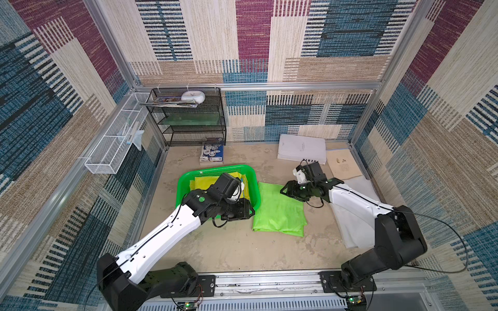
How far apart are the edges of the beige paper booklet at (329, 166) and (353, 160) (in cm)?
15.6
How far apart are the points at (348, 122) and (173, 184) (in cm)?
106.0
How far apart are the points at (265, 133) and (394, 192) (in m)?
0.728
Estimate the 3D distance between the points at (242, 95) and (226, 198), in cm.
62.5
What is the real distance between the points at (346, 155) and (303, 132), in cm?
28.5
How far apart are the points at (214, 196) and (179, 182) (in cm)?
45.6
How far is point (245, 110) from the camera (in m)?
1.093
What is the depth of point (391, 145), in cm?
93.4
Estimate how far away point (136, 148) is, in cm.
76.6
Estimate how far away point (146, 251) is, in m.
0.420
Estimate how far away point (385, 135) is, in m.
0.974
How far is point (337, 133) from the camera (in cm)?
123.5
